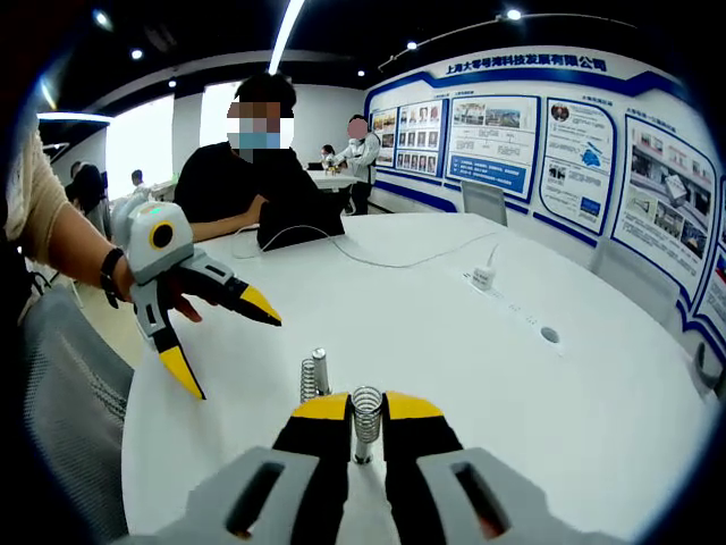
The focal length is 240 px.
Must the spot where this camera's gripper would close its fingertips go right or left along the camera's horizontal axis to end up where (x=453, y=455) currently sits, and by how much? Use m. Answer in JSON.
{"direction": "right", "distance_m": 0.020}

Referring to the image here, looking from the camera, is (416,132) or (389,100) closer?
(416,132)

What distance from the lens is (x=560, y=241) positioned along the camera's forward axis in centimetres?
151.4

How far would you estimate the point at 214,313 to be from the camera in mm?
307

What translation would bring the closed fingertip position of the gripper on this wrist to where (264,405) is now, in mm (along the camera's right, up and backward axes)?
(-104, -60, -70)

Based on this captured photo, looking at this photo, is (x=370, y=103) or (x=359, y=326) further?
(x=370, y=103)

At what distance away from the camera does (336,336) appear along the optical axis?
294mm

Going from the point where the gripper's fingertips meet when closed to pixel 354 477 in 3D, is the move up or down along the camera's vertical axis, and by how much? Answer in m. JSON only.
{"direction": "down", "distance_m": 0.095}

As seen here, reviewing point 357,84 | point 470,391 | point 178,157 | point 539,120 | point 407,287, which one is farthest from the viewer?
point 357,84

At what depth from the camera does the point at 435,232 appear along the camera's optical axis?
2.345ft

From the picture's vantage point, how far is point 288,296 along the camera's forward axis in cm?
36.4

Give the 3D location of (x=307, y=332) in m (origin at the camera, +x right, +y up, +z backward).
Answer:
(-0.077, -0.066, -0.297)

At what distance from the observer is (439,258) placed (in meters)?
0.533

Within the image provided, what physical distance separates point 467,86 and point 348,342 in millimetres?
2982

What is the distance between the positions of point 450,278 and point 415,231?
299 millimetres

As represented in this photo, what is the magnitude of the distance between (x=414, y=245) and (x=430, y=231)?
0.167m

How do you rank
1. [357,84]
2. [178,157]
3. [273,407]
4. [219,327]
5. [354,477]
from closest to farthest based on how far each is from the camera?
[354,477]
[273,407]
[219,327]
[178,157]
[357,84]

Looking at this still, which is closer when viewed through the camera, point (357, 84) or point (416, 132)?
point (416, 132)

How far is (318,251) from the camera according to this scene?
52.9 cm

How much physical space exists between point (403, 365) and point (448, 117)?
3048 millimetres

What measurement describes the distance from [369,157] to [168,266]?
92.88 inches

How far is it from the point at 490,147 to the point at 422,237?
2.089 metres

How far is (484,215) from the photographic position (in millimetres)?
1407

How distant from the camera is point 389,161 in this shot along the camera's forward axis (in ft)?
12.091

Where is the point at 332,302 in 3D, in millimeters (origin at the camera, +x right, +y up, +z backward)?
(-53, -33, -359)

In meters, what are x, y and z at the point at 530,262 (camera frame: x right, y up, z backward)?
(0.469, 0.051, -0.575)

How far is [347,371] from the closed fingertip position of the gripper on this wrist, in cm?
12.8
